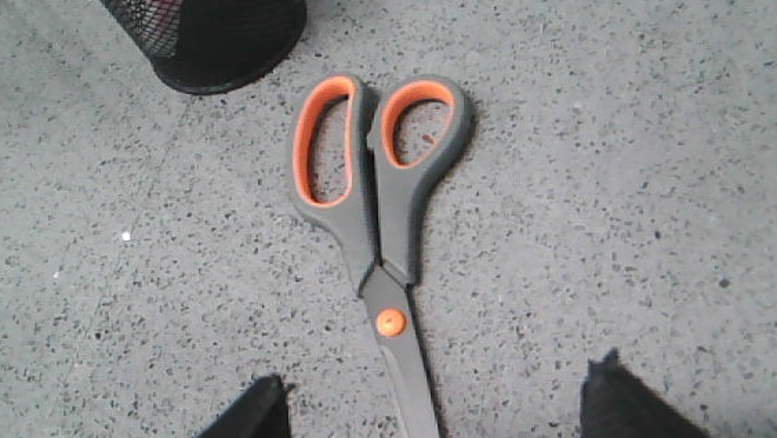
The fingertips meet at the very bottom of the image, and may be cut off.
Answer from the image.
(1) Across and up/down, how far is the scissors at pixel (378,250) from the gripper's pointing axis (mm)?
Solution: You'd move 22 mm left and 23 mm down.
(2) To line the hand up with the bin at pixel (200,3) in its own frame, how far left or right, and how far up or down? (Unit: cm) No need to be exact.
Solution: Go 10 cm left and 6 cm up.
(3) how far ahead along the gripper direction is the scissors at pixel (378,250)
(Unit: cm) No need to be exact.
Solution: Approx. 14 cm.
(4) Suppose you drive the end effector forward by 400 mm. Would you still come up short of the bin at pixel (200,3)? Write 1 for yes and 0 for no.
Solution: 0
